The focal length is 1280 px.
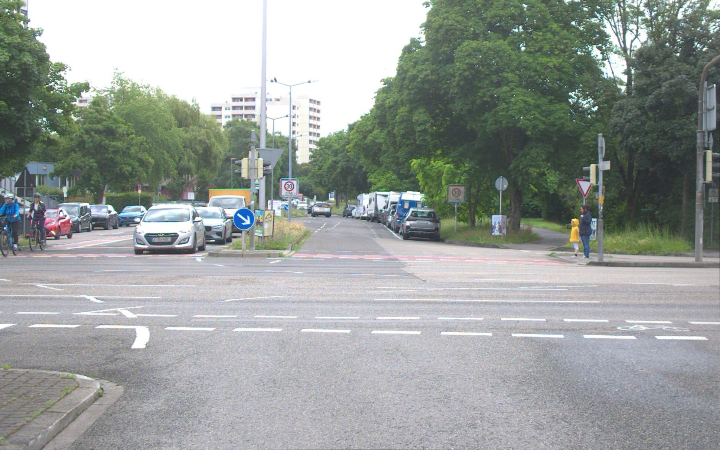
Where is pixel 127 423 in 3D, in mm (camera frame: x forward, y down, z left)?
(8254, 1296, 1478)

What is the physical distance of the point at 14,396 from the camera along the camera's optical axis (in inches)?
355

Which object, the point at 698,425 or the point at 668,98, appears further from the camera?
the point at 668,98

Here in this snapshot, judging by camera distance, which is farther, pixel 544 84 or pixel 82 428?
pixel 544 84

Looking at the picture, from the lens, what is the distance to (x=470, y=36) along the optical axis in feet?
185

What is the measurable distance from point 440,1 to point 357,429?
54.6 m

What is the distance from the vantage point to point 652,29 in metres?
58.6

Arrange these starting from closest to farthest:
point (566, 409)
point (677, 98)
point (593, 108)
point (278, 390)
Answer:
point (566, 409), point (278, 390), point (677, 98), point (593, 108)

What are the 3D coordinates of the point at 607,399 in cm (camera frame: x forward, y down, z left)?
(896, 124, -174)

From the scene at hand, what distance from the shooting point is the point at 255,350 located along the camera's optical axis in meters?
11.5

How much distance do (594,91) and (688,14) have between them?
5.18m

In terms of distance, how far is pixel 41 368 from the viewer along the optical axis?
10.5 metres

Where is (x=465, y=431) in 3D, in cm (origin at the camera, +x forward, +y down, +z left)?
(799, 130, -67)

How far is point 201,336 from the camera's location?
1250 cm

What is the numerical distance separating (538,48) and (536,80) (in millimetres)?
11263

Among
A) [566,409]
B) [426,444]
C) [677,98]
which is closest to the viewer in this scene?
[426,444]

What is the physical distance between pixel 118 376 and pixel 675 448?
14.7 ft

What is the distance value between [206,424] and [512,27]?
51.6 meters

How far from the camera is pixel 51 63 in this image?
41.5 meters

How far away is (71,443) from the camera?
7.62 meters

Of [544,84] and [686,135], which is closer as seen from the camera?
[686,135]

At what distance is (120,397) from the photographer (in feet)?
30.2

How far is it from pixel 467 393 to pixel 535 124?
4538cm
